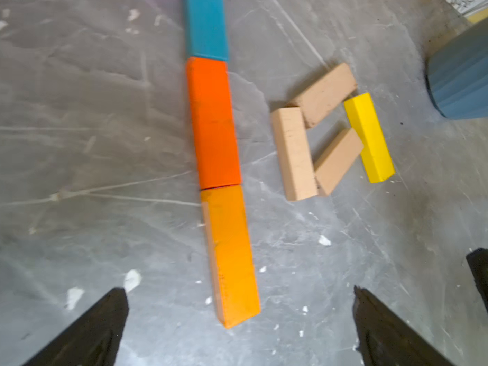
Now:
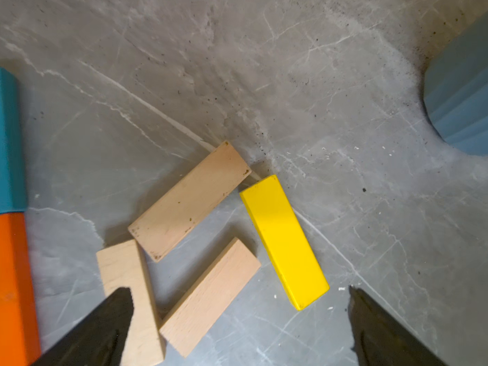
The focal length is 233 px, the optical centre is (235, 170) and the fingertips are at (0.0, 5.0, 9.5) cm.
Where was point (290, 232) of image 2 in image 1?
[377, 133]
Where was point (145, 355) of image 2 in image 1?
[308, 187]
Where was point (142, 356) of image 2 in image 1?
[307, 187]
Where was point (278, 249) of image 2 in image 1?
[371, 141]
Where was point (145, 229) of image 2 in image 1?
[306, 102]
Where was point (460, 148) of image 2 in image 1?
[443, 112]
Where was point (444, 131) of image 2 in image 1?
[439, 98]
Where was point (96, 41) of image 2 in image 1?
out of view
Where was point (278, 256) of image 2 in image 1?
[372, 145]
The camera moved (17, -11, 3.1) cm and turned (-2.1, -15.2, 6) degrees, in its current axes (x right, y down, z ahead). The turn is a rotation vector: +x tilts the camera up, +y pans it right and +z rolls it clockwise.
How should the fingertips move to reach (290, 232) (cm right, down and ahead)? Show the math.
In image 1: (377, 133)
Lens distortion: small
Without the rotation = (377, 133) rotated by (2.1, 15.2, -6) degrees = (476, 92)
Shift in x = 476 - 290 = 186 px
Pixels from centre = 476 - 235 = 241 px
Depth = (focal length * move right - pixels from centre * move ahead) / shift = (233 * 17 - 241 * 3.1) / 186 = (3961 - 747.1) / 186 = 3213.9 / 186 = 17.3 cm
Right of the camera ≈ 4.1 cm
Down from the camera ≈ 4.3 cm
From the fingertips = (right, down, depth) - fingertips = (4.1, 4.3, 17.3) - (0.0, 5.0, 9.5) = (4.1, -0.7, 7.8) cm
Between the fingers? no
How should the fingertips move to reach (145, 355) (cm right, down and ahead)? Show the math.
In image 1: (308, 187)
Lens distortion: small
Without the rotation = (308, 187) rotated by (2.1, 15.2, -6) degrees = (385, 168)
Shift in x = 385 - 145 = 240 px
Pixels from centre = 385 - 235 = 150 px
Depth = (focal length * move right - pixels from centre * move ahead) / shift = (233 * 17 - 150 * 3.1) / 240 = (3961 - 465) / 240 = 3496 / 240 = 14.6 cm
Right of the camera ≈ -5.7 cm
Down from the camera ≈ 10.9 cm
From the fingertips = (right, down, depth) - fingertips = (-5.7, 10.9, 14.6) - (0.0, 5.0, 9.5) = (-5.7, 5.9, 5.1) cm
Between the fingers? no
